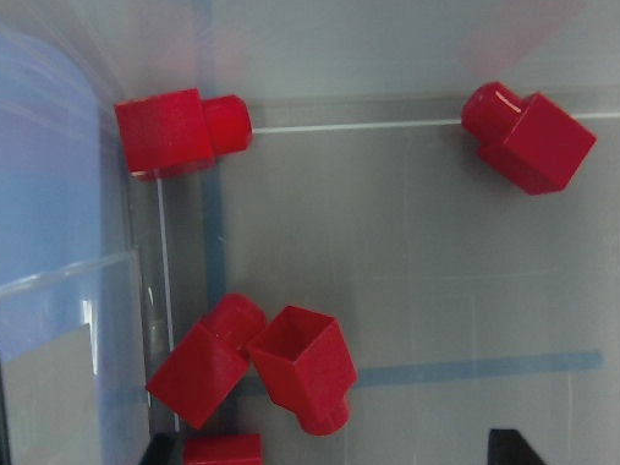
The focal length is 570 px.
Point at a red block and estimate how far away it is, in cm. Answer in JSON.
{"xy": [533, 142], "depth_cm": 26.7}
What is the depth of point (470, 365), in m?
0.301
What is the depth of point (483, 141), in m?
0.282
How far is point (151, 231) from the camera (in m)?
0.284
